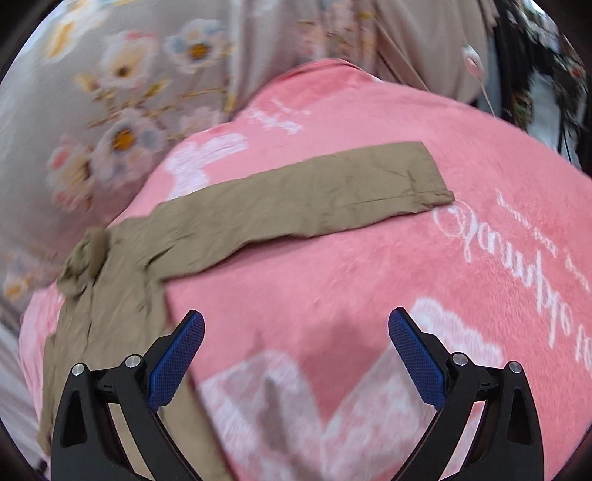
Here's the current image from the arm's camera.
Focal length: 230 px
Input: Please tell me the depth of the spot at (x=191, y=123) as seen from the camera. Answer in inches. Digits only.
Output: 20.9
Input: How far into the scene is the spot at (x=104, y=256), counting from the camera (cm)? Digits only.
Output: 36.3
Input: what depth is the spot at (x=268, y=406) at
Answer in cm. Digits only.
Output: 14.9
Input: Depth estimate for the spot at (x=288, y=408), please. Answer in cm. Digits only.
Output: 14.6
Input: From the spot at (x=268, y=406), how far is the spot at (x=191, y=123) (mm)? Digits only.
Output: 674
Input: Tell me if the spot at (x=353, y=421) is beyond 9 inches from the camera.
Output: no
